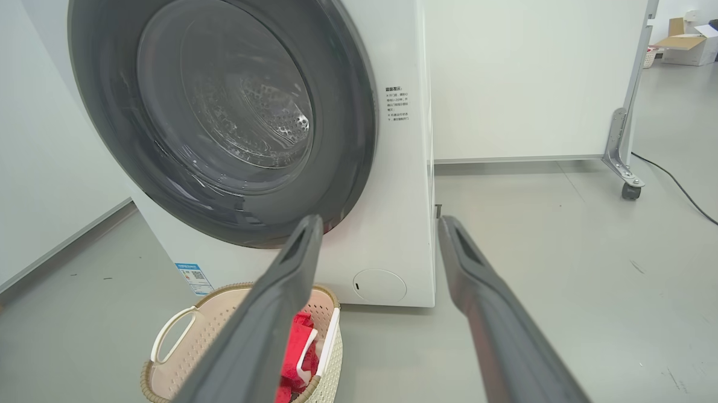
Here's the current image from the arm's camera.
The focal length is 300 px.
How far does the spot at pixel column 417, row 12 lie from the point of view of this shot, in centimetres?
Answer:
31.8 centimetres
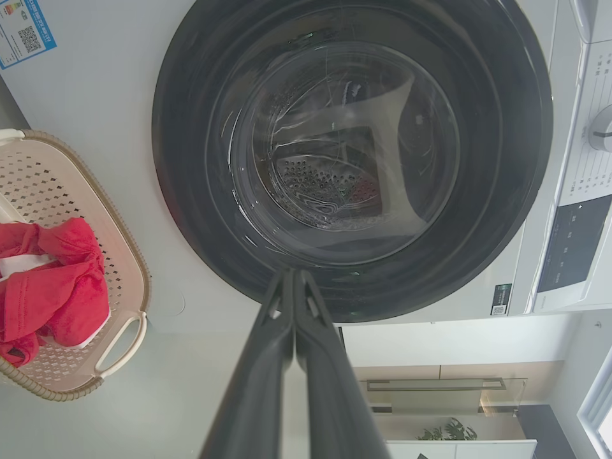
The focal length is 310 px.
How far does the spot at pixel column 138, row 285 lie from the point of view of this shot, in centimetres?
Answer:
43.5 centimetres
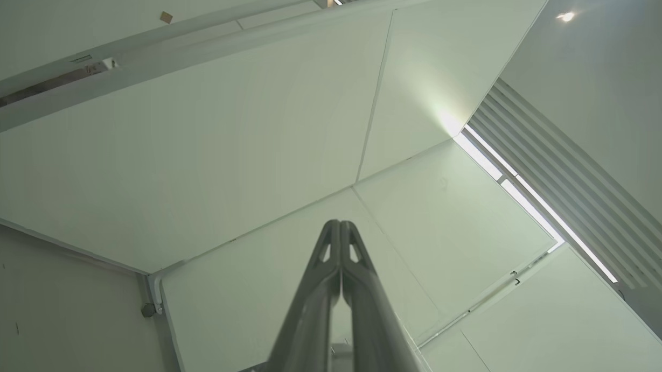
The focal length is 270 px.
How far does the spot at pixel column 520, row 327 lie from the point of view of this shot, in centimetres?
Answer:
72.6 centimetres
